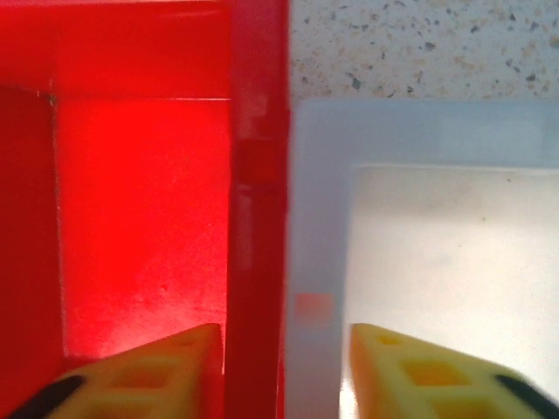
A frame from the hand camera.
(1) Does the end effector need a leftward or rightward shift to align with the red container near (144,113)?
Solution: Left.
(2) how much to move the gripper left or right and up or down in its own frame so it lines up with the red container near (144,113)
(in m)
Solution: Left 0.06 m, up 0.05 m.
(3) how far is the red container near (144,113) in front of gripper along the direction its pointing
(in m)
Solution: About 0.07 m.
